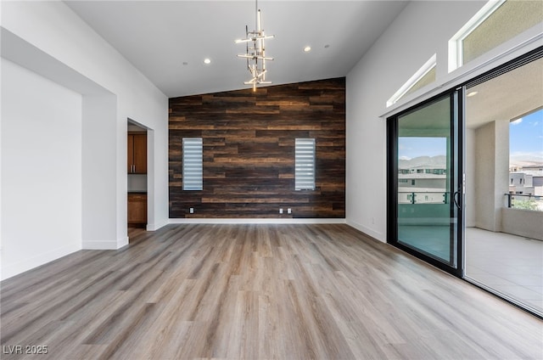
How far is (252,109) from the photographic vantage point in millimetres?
5863

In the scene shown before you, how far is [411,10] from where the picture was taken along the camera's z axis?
3309 mm

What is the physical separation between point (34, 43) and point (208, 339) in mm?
3472

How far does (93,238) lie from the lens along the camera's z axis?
12.4 feet

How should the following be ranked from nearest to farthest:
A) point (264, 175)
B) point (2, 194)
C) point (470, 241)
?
point (2, 194) → point (470, 241) → point (264, 175)

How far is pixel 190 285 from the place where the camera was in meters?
2.44

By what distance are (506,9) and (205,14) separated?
3.50 m

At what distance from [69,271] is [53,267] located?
1.22ft

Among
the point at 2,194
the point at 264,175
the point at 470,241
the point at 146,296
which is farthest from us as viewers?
the point at 264,175

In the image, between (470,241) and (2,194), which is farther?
(470,241)

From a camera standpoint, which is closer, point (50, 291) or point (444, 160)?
point (50, 291)

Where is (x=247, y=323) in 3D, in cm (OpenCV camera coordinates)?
(-20, 117, 179)

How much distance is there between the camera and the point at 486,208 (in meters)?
3.43

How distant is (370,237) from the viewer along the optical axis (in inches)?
178

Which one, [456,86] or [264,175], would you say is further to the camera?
[264,175]

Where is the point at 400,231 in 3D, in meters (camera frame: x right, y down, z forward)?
(2.26, 0.90, 3.84)

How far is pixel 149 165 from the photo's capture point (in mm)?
5199

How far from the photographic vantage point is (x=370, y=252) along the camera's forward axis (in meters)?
3.58

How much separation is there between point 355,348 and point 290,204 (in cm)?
440

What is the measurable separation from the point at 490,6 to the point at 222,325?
404 centimetres

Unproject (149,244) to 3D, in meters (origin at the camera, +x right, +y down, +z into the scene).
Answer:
(-2.23, 1.19, 4.02)

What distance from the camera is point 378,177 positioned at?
4.36 metres

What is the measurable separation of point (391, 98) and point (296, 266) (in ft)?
11.0
